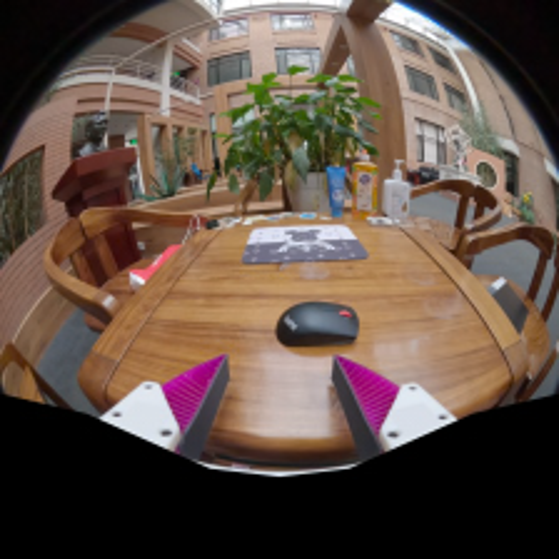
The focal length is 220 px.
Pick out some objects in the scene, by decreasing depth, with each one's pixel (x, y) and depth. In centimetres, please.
1. green potted plant: [185, 148], 485.9 cm
2. blue tube: [335, 175], 58.9 cm
3. white pump bottle: [395, 193], 58.0 cm
4. yellow bottle: [363, 173], 56.4 cm
5. mouse pad: [315, 243], 47.1 cm
6. black computer mouse: [320, 323], 23.4 cm

